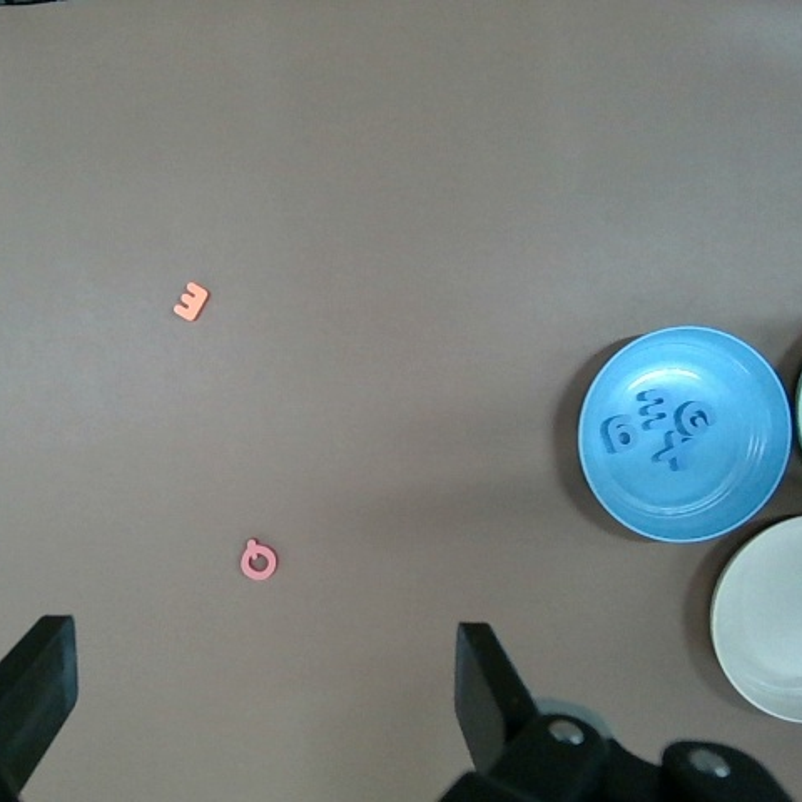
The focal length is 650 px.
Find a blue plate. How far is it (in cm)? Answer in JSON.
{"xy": [687, 421], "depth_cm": 58.9}
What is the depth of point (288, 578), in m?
0.61
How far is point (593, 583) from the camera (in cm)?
61.9
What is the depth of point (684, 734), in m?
0.62
